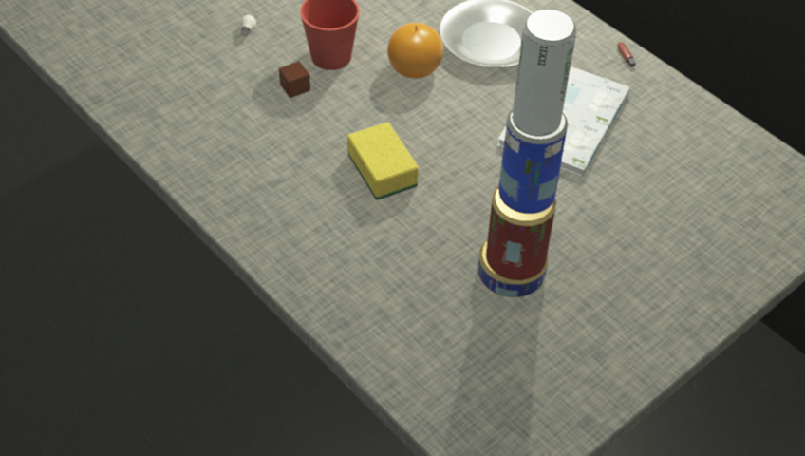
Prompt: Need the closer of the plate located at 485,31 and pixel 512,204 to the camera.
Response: pixel 512,204

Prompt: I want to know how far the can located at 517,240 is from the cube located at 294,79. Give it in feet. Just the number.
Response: 1.5

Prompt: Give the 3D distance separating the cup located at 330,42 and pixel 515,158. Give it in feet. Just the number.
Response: 1.6

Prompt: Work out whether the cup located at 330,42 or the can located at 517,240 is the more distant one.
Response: cup

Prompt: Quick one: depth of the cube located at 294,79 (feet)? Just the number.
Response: 5.4

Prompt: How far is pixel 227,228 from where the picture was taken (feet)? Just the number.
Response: 5.0

